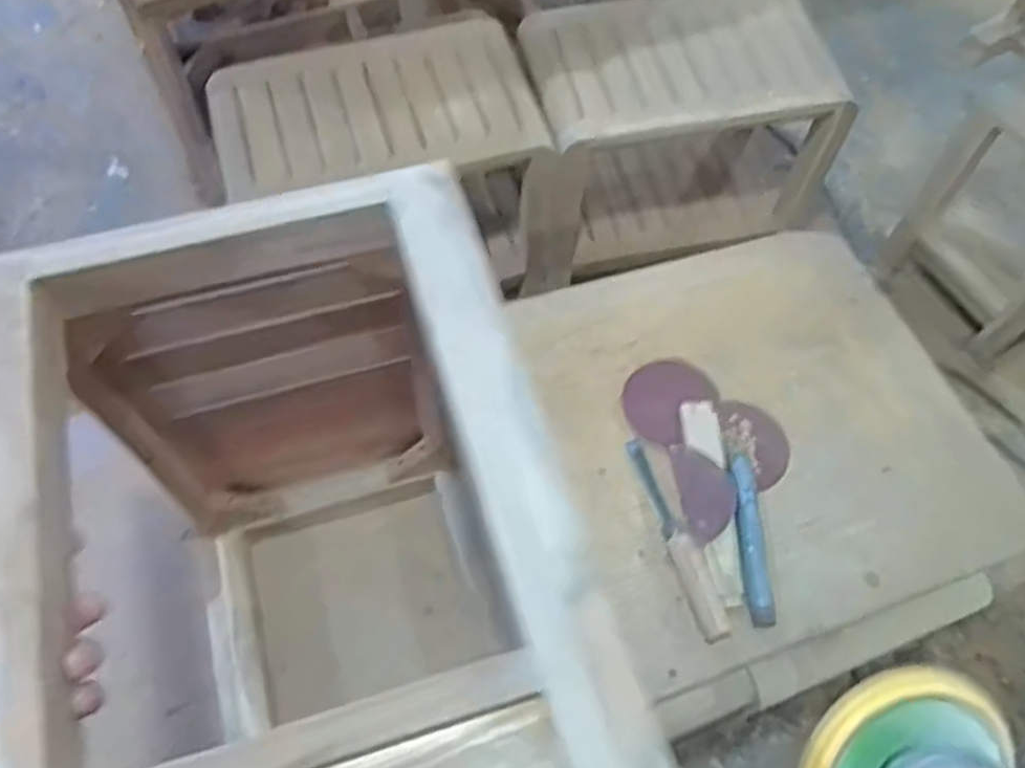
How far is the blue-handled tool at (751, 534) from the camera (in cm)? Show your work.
Edges: (735, 414), (762, 629)
Actual size parallel to the image plane ≈ 24.6 cm
Size in pixels = √((762 - 735)² + (629 - 414)²) = 217 px
Focal length ≈ 810 px
Depth = focal length × actual size / size in pixels = 810 × 24.6 / 217 = 91.8 cm
